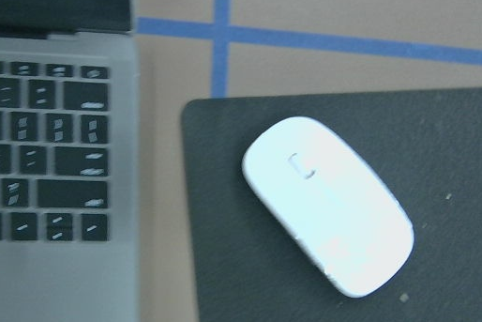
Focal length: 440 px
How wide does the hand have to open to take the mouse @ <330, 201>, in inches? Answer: 2.4 in
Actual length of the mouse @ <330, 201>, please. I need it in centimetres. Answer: That's around 11.5 cm.
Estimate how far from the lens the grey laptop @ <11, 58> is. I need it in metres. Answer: 0.243 m.
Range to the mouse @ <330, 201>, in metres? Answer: Looks like 0.257 m.
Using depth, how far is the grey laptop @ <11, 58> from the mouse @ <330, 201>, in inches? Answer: About 7.9 in apart.
